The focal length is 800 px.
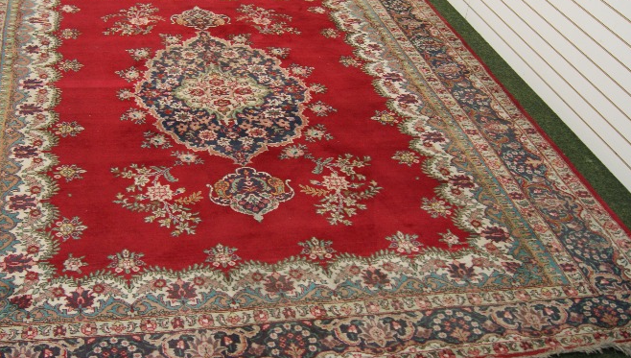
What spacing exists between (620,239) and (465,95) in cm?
136

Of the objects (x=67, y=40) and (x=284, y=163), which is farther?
(x=67, y=40)

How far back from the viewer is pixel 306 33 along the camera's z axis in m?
5.21

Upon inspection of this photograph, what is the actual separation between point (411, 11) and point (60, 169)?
2942mm

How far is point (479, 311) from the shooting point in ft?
10.5

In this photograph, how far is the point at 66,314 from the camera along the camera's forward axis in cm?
295

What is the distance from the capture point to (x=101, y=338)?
2.87 meters

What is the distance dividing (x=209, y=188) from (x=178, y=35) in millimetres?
1633

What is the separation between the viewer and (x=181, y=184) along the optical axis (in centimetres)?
370

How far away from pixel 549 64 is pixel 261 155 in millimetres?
1895

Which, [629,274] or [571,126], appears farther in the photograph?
[571,126]

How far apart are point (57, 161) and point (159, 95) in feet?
2.68

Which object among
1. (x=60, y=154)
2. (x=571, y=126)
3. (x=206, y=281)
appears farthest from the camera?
(x=571, y=126)

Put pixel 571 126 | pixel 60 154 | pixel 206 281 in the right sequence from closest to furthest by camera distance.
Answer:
1. pixel 206 281
2. pixel 60 154
3. pixel 571 126

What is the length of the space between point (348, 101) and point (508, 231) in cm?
128

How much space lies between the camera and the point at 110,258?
3.22 metres

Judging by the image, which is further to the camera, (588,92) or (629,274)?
(588,92)

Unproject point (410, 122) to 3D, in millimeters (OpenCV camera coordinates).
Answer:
(515, -307, 4410)

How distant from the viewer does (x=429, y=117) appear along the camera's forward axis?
4480mm

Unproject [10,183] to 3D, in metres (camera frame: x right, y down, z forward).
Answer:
(-1.39, 0.02, 3.57)

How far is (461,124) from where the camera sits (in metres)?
4.45

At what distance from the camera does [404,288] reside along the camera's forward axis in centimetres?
328

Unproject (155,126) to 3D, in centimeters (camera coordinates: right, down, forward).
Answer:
(-82, -27, 411)
